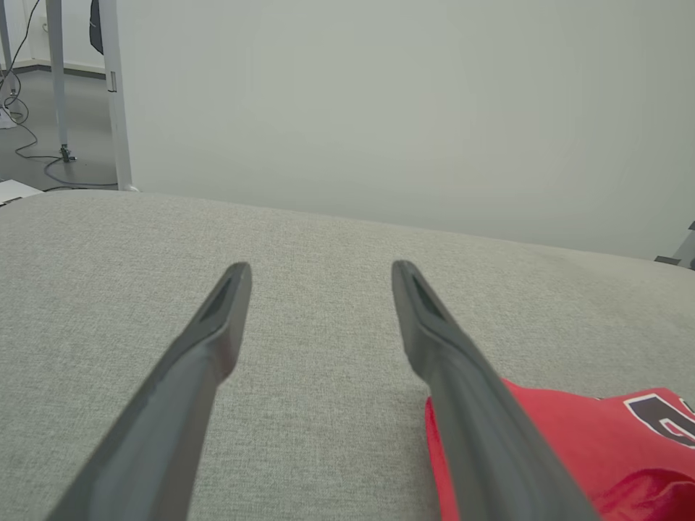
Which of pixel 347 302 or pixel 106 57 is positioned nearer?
pixel 347 302

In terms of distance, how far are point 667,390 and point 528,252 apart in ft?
0.810

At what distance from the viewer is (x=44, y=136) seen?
1.272 metres

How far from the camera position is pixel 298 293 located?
29.6 cm

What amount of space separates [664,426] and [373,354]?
0.183 meters

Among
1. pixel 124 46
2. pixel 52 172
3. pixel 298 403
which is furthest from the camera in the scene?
pixel 52 172

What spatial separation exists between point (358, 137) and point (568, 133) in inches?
13.84

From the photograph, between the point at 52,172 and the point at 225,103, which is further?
the point at 52,172

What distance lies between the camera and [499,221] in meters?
0.713

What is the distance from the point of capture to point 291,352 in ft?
0.799

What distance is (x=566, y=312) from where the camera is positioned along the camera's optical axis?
364 millimetres

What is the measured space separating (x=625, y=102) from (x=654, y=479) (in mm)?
634

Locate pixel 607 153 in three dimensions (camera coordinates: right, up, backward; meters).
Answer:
(0.449, 0.186, -0.648)

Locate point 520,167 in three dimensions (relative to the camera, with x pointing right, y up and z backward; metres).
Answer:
(0.304, 0.165, -0.653)

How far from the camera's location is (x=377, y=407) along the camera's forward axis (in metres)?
0.227

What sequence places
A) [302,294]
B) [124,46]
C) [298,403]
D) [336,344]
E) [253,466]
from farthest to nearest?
[124,46], [302,294], [336,344], [298,403], [253,466]

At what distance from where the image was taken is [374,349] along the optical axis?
264 millimetres

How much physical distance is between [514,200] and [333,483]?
0.635 metres

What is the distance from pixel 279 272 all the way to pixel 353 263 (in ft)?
0.257

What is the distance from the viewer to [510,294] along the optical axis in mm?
369

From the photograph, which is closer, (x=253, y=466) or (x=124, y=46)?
(x=253, y=466)

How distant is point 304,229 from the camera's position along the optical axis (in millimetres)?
396

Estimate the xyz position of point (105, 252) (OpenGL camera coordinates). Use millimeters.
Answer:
(-212, 7, -288)
